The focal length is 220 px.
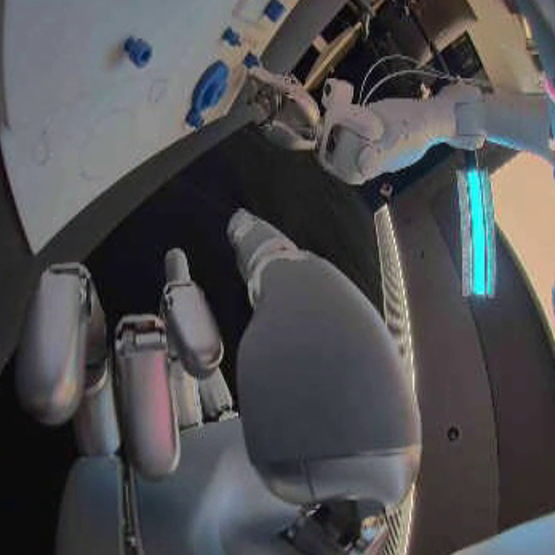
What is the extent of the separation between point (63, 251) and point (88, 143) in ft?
0.390

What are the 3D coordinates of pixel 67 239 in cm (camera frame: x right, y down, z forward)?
(-22.1, -3.8, 15.8)

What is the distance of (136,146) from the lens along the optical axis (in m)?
0.182

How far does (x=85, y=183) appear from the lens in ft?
0.440

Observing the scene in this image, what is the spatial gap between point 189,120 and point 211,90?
0.046 m

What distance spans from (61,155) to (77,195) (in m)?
0.052

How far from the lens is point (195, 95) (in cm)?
21.4

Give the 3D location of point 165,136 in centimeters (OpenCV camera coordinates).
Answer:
(-13.7, -14.8, 23.0)

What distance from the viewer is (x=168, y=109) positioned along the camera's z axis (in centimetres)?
19.3

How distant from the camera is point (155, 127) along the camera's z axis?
0.194 metres

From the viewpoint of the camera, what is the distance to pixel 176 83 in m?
0.172

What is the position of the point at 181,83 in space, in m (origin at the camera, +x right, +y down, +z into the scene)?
(-0.093, -0.167, 0.180)

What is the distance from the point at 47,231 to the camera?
0.112 meters

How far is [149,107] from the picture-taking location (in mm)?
160

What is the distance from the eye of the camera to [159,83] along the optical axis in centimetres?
14.7
